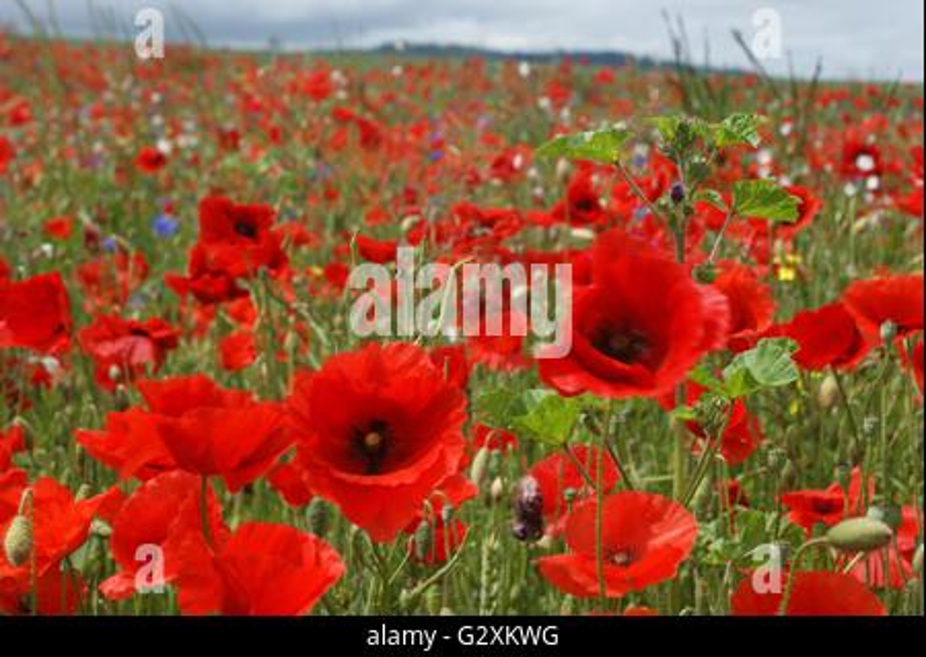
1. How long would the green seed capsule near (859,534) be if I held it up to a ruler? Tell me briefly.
Estimated 0.8 inches.
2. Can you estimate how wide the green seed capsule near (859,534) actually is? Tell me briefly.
Approximately 0.4 inches.
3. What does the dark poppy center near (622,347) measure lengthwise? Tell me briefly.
Approximately 0.8 inches.
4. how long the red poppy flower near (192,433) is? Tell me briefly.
around 2.8 inches
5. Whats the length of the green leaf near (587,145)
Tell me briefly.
1.4 inches end to end.
